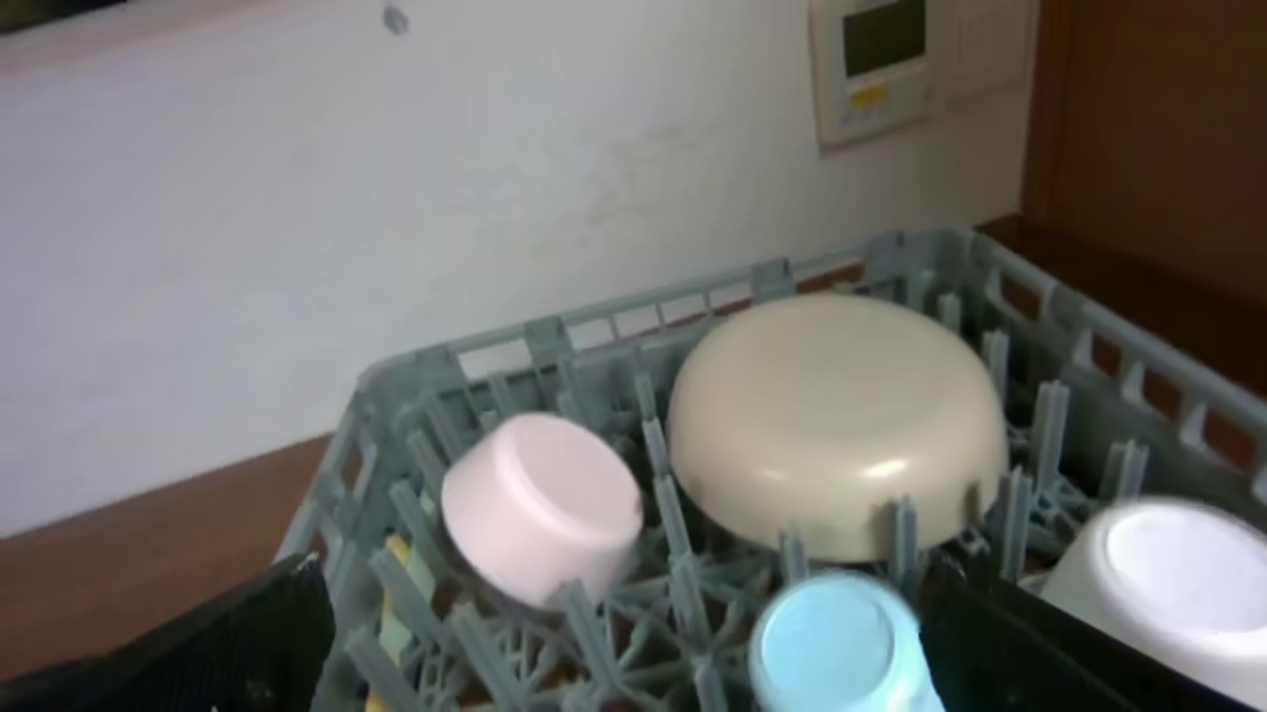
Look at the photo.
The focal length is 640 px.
The small pink bowl has a width of 11.1 centimeters.
From the viewpoint of this photo, the small pink bowl is 33.3 centimeters away.
